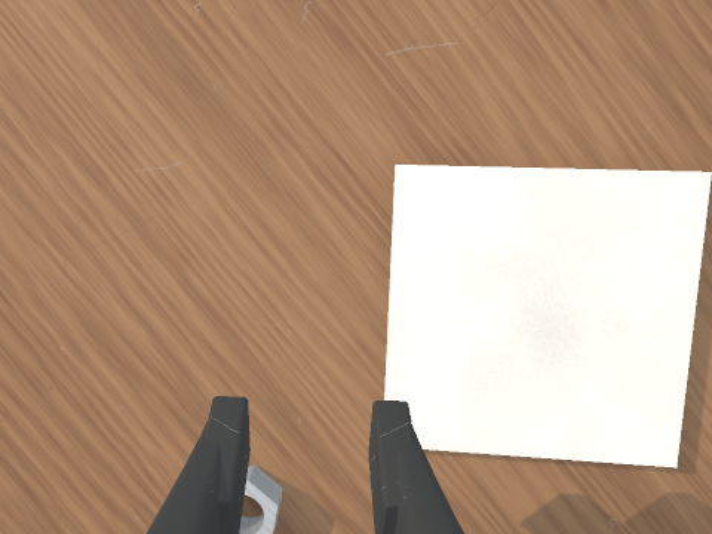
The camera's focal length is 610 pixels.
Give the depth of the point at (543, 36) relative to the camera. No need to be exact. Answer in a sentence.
That's 0.16 m.
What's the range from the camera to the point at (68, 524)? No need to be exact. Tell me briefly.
0.19 m from the camera.
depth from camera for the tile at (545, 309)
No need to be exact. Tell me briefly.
0.17 m or so.
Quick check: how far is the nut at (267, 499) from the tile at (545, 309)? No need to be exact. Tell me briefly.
approx 0.09 m
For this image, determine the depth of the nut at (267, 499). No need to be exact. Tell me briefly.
0.17 m from the camera.
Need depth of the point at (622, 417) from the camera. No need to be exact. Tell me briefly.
Maybe 0.17 m.
